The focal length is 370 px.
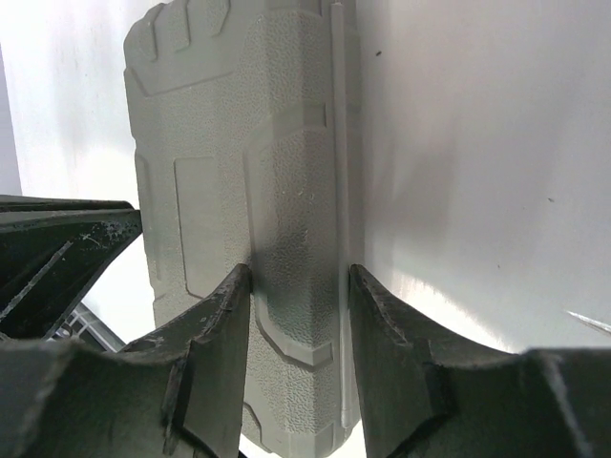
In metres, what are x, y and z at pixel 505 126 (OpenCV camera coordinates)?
(0.061, -0.032, 0.115)

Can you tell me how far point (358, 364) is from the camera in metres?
0.123

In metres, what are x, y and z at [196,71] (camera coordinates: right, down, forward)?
(-0.045, -0.064, 0.150)

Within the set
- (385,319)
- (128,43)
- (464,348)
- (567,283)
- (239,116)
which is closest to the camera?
(464,348)

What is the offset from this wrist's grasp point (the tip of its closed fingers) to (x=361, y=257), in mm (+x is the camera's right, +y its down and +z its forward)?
(23, -5, 3)

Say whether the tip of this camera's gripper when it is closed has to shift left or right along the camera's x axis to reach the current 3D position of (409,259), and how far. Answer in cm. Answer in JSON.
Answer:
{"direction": "right", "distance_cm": 4.1}

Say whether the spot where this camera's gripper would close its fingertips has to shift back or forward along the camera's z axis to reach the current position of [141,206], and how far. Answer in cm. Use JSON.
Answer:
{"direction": "forward", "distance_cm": 4.5}

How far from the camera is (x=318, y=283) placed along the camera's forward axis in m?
0.131

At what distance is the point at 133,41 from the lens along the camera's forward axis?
0.178 meters

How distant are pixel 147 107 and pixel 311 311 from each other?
0.126 m

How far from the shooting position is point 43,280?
163mm

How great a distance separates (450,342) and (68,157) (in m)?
0.383

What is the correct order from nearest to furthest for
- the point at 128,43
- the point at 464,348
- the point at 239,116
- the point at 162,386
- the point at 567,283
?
the point at 162,386
the point at 464,348
the point at 567,283
the point at 239,116
the point at 128,43

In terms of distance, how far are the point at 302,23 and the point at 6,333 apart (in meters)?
0.176

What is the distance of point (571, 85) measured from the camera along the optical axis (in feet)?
0.339

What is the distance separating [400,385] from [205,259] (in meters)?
0.116

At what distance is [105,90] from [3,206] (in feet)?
0.501

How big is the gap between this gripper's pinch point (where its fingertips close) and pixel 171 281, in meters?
0.078

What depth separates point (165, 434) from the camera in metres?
0.057

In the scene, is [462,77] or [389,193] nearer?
[462,77]

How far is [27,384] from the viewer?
0.105 ft

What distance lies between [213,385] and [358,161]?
0.099 m

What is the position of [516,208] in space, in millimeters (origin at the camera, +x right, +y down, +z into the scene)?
(66, -7, 118)

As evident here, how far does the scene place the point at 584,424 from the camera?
3.1 cm

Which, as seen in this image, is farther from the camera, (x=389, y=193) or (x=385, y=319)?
(x=389, y=193)

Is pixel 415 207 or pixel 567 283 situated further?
pixel 415 207

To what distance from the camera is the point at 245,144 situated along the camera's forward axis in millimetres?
138
